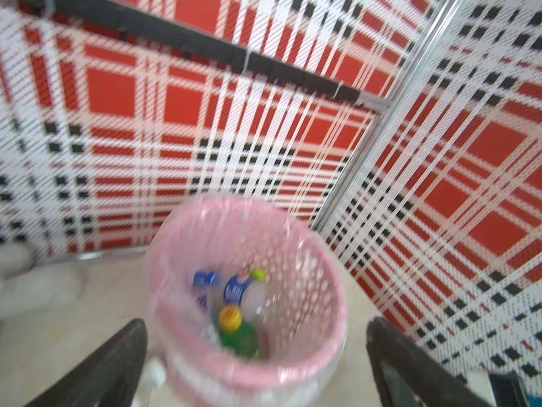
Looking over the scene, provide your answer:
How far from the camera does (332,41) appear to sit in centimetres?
47.7

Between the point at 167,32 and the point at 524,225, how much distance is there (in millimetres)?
722

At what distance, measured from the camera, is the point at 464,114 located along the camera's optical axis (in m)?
0.555

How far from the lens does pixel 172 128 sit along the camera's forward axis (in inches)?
17.27

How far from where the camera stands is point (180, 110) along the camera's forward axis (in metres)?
0.425

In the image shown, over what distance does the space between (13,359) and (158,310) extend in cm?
32.4

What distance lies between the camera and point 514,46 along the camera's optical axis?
48.8 cm

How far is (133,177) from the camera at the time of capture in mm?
465

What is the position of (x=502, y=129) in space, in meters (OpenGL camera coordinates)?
(0.481, 0.144, -0.508)

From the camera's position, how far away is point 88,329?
1.265 feet

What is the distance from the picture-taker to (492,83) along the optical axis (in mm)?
516

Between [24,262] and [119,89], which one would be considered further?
[24,262]

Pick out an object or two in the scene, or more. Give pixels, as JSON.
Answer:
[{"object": "yellow cap", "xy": [231, 317]}]

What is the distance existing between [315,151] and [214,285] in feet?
1.482

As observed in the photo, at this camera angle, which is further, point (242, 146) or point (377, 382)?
point (242, 146)

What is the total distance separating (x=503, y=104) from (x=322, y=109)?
363mm

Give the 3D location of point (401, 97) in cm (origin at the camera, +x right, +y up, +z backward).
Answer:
(35.5, 27.3, -65.0)
